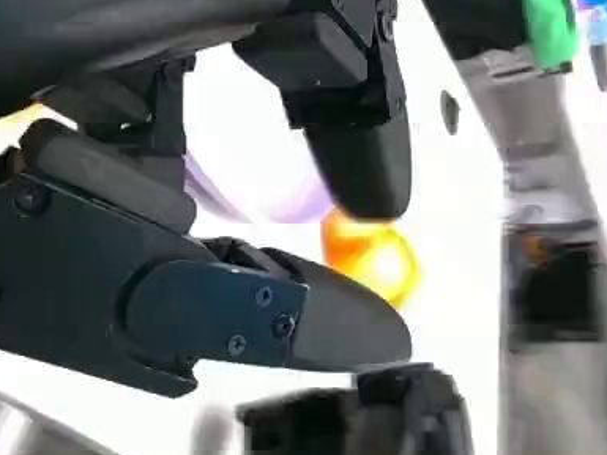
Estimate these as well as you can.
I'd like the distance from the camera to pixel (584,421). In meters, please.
3.257
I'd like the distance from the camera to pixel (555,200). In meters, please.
2.311
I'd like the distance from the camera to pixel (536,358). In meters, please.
2.740
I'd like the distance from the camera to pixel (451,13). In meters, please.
0.934
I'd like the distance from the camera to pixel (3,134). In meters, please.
0.239
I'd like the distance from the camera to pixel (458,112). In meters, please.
0.716
